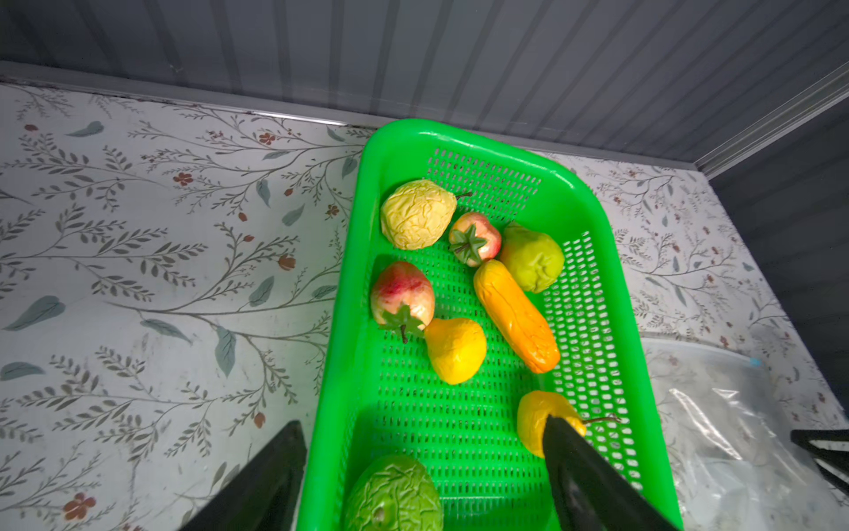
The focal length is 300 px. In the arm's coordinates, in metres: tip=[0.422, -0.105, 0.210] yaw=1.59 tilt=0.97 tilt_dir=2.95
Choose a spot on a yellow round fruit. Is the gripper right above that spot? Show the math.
Yellow round fruit: pixel (417, 211)
Where the gripper would land: (357, 433)
Gap right in the image ≈ 0.033 m
Gap up in the image ≈ 0.177 m
Image right, in the arm's axes = (cos(yaw), sin(yaw)) = (cos(1.59), sin(1.59)) = (-0.019, 1.000)
Image up, in the arm's axes = (-sin(yaw), cos(yaw)) = (-1.000, -0.019)
Move = gap right × image right + gap up × image up = 0.033 × (-0.019, 1.000) + 0.177 × (-1.000, -0.019) = (-0.178, 0.030) m
New position = tip + move = (0.422, -0.105) + (-0.178, 0.030) = (0.244, -0.075) m
Distance to move = √((-0.178)² + 0.030²) = 0.181 m
Lined up (within 0.02 m)? 0.181 ≥ 0.02, so no
